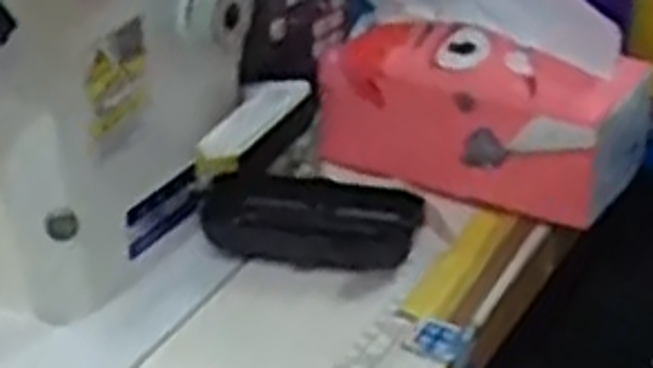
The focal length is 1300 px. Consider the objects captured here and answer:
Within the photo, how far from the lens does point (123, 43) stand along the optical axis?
1.936 ft

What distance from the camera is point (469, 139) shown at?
2.257ft

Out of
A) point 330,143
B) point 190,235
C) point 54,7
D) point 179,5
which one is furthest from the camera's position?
point 330,143

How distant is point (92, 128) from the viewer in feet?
1.937

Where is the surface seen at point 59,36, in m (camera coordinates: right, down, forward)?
(-0.112, -0.061, 0.544)

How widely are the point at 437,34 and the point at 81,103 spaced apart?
21.9 cm

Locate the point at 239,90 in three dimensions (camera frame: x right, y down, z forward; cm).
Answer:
(-4.6, -4.9, 68.7)

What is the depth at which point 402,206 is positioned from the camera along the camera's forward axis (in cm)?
67.6

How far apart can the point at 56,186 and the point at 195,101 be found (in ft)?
0.306

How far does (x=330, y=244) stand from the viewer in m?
0.665

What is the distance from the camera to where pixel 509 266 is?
72.4cm

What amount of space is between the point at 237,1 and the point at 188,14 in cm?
2.4

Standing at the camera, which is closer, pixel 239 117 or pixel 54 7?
pixel 54 7

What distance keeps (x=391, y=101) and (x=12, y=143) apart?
0.236 m

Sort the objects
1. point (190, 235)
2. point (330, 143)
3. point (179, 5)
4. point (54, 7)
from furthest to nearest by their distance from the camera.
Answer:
point (330, 143) > point (190, 235) > point (179, 5) > point (54, 7)

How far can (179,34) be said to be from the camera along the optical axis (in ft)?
2.021

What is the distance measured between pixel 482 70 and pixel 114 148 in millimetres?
200

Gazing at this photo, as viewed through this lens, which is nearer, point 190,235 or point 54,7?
point 54,7

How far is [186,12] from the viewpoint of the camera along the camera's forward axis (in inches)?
24.17

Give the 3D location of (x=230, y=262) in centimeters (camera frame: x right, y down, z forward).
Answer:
(-4.9, 4.0, 67.1)

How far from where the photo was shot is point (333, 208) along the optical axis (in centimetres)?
68.3

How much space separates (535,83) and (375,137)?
101 millimetres
